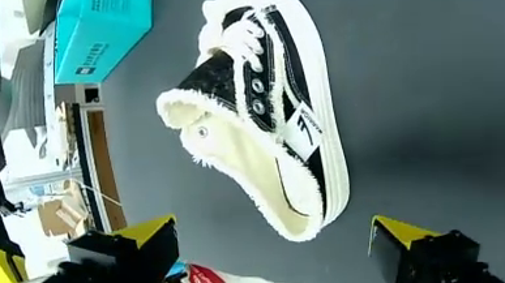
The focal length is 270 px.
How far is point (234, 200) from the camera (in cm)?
34.4
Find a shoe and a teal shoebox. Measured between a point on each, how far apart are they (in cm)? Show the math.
Shoe: at (251, 111), depth ≈ 18.8 cm
Teal shoebox: at (103, 16), depth ≈ 38.0 cm
Difference across the image ≈ 31.7 cm
Depth difference = 38.0 − 18.8 = 19.2 cm
Straight-line distance = √(difference across the image² + depth difference²) = √(31.7² + 19.2²) = 37.1 cm
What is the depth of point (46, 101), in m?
2.186
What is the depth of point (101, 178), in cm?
116.2
